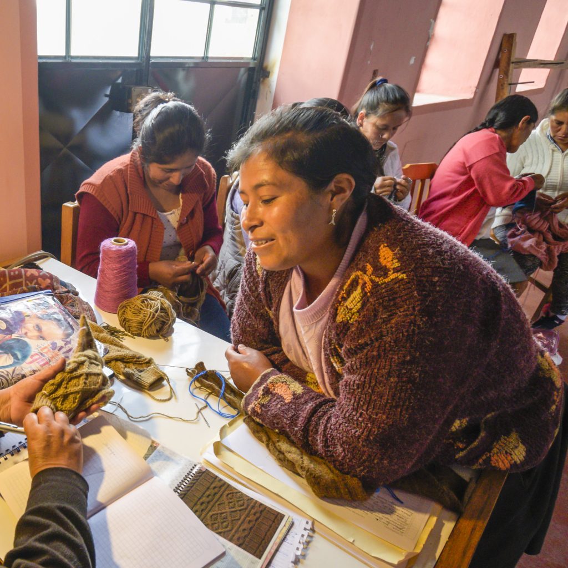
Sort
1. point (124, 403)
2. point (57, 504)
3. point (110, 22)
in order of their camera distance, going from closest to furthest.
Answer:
point (57, 504) < point (124, 403) < point (110, 22)

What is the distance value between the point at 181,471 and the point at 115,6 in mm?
1840

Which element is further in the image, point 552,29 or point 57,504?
point 552,29

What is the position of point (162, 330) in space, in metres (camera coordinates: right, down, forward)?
(-0.32, 0.12, 1.31)

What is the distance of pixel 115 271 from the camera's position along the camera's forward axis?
1334 millimetres

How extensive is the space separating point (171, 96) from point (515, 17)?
13.8 feet

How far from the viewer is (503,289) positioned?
896mm

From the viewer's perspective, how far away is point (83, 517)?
710mm

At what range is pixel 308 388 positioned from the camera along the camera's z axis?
1020 millimetres

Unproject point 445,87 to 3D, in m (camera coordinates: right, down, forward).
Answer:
(1.43, -1.74, 4.37)

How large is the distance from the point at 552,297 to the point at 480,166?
1240 millimetres

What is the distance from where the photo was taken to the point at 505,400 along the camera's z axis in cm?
96

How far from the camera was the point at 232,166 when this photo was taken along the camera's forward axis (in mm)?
1021

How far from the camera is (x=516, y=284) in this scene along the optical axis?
2682mm

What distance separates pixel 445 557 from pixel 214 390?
1.89ft

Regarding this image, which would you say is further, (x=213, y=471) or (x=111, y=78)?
(x=111, y=78)

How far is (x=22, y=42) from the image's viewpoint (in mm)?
1294

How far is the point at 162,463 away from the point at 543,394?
0.76 metres

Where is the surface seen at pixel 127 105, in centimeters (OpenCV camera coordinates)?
(-65, -74, 205)

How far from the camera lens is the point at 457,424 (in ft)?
3.09

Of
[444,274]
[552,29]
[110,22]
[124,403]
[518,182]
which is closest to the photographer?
[444,274]

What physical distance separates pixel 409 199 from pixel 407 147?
1637 mm

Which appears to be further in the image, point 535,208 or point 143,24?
point 535,208
